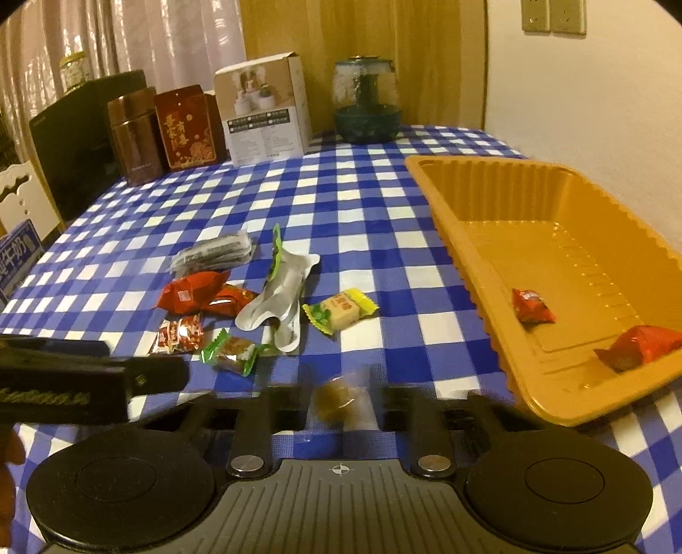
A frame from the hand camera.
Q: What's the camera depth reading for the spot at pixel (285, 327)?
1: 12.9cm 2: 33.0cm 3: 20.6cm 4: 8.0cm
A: 3
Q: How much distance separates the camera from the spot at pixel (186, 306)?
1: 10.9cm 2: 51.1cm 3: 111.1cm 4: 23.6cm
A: 4
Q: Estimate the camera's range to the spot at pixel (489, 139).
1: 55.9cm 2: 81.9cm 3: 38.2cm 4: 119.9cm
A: 1
